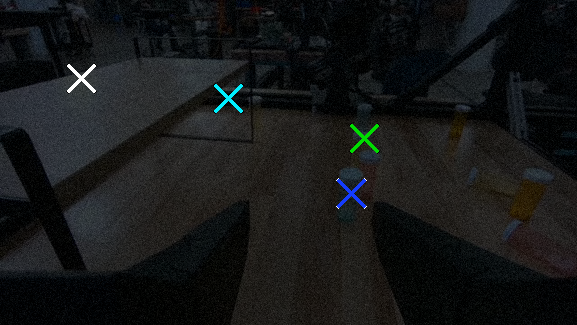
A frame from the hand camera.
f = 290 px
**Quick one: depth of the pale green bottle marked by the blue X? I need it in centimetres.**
33.4

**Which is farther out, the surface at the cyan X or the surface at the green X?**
surface at the cyan X

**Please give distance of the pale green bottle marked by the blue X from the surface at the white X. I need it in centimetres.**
35.4

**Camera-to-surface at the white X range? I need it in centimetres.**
35.4

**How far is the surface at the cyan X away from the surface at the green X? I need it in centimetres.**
44.4

